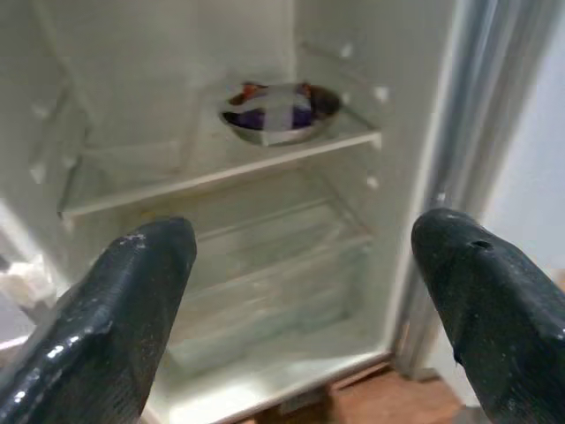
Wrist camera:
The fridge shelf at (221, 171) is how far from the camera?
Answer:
The fridge shelf at (221, 171) sits about 43.7cm away.
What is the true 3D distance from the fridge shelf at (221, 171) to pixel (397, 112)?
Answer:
approx 21.4cm
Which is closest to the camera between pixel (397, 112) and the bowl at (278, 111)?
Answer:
That would be pixel (397, 112).
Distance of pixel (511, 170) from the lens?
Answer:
31.9cm, roughly.
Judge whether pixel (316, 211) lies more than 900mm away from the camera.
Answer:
No.
